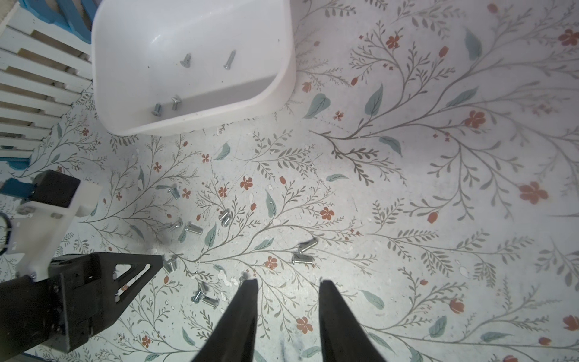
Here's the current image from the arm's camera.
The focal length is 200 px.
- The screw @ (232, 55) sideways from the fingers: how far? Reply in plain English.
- 73 mm left to line up with the screw @ (232, 55).
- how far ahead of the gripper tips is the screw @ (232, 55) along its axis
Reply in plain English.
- 235 mm along the approach axis.
